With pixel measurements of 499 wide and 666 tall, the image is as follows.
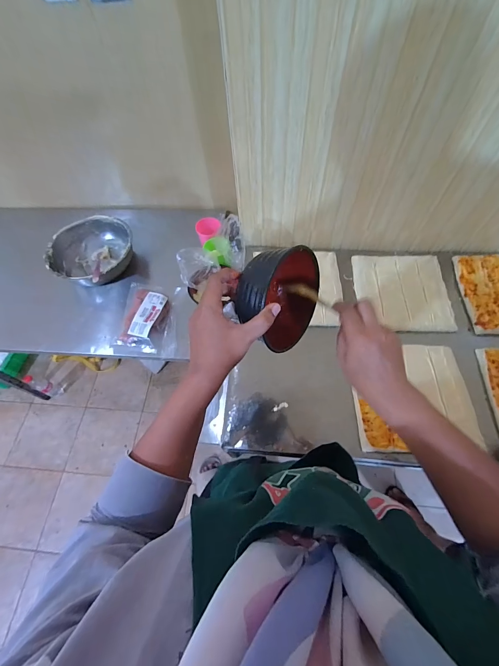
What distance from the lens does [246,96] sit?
57.3 cm

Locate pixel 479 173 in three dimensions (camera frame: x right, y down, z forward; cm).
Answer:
(53.3, -37.0, 67.3)

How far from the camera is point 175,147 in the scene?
0.880 metres

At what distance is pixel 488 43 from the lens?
1.584ft

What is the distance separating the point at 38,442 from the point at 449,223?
1.927 meters

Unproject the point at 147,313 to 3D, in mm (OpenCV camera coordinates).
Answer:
(-283, -53, 807)

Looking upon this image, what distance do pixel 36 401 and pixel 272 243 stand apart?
152.8 centimetres

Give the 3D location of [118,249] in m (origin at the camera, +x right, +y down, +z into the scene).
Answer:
(-0.453, -0.287, 1.005)

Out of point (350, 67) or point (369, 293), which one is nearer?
point (350, 67)

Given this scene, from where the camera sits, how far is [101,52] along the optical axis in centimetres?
71.6

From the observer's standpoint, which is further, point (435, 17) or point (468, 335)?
point (468, 335)

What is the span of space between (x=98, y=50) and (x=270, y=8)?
0.505m

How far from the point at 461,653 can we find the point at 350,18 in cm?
77.6

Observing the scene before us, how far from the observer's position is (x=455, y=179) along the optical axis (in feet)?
2.265

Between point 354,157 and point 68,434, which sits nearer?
point 354,157

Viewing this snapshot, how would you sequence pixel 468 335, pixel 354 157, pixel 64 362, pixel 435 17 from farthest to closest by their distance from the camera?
pixel 64 362, pixel 468 335, pixel 354 157, pixel 435 17

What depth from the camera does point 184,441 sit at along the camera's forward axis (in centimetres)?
34.5

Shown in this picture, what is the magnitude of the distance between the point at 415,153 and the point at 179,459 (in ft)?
2.541

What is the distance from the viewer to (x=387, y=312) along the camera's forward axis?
30.64 inches

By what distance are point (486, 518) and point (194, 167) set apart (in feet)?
3.432

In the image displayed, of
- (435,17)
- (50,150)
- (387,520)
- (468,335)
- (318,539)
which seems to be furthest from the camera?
(50,150)

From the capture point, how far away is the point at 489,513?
29.1cm

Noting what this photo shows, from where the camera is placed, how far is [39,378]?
161.3cm
